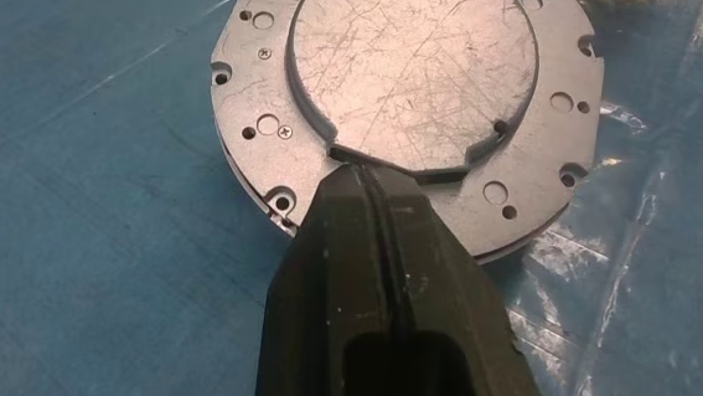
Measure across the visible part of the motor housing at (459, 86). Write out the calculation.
Physical size ≈ 9.0 cm
Edge pixels: (212, 53), (599, 106)
Size in pixels = √((599 - 212)² + (106 - 53)²) = 391 px
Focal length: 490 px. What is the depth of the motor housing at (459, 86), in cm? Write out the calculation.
Distance from the camera = focal length × physical size / size in pixels = 490 × 9.0 / 391 = 11.3 cm
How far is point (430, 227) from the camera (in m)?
0.072
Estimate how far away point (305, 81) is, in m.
0.109
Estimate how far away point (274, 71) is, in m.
0.116
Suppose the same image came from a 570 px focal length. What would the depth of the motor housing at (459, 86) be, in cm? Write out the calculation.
Distance from the camera = focal length × physical size / size in pixels = 570 × 9.0 / 391 = 13.1 cm
